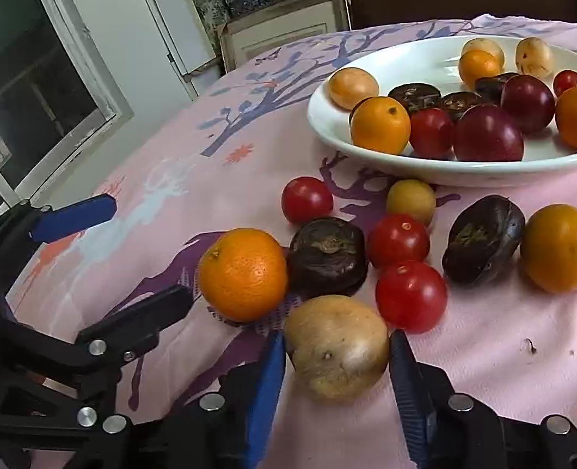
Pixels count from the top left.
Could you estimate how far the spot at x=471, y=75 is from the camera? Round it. 23 cm
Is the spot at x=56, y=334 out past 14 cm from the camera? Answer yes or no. yes
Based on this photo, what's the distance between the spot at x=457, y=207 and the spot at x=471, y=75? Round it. 15 cm
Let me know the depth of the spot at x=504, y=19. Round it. 38 cm
